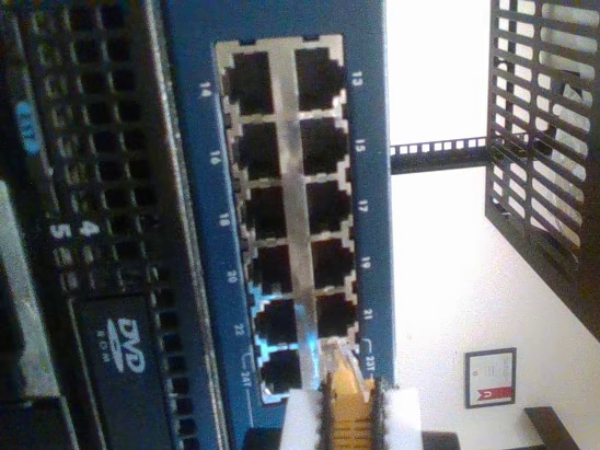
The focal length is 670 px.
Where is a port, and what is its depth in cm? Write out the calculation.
Pixel: (320, 73)
Opposite edges: (318, 49), (323, 109)
Size in pixels = √((323 - 318)² + (109 - 49)²) = 60 px
Actual size ≈ 1.2 cm
Distance from the camera = focal length · actual size / size in pixels = 670 · 1.2 / 60 = 13.4 cm
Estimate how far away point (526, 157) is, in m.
0.50
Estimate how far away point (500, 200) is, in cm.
57.1
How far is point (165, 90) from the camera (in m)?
0.13
